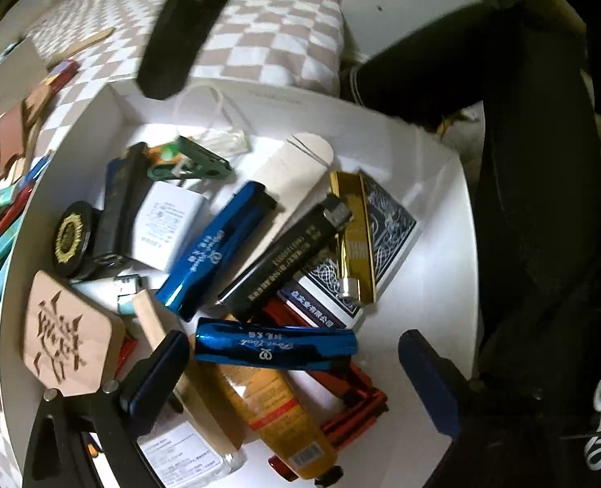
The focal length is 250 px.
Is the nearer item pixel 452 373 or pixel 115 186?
pixel 452 373

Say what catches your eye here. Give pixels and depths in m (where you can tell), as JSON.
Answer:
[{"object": "shiny blue lighter", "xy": [274, 347], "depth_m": 0.110}, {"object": "black lighter", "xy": [286, 259], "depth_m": 0.117}, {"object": "carved wooden tag", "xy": [69, 345]}, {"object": "white tray", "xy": [429, 267], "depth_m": 0.161}, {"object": "gold lighter", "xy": [354, 242], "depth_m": 0.130}, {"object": "orange tube", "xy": [278, 410], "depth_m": 0.102}]

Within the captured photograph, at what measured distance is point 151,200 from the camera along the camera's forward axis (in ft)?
0.388

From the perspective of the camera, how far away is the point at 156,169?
0.397 feet

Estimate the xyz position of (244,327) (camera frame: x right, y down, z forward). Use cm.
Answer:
(-2.6, 4.0, 11.2)

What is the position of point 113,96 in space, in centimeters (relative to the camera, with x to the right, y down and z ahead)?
(-13.9, -11.6, 12.7)

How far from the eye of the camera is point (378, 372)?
0.136 metres

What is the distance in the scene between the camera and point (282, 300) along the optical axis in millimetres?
125

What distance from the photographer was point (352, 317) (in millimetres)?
126

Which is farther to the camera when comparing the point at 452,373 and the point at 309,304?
the point at 309,304

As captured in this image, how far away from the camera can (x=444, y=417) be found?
5.8 centimetres

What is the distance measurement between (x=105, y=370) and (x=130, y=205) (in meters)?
0.087

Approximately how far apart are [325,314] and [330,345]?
0.056 feet

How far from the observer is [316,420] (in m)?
0.120

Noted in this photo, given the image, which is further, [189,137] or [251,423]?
[189,137]

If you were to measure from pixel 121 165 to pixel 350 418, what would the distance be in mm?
204

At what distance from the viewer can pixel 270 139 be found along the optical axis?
0.575 ft
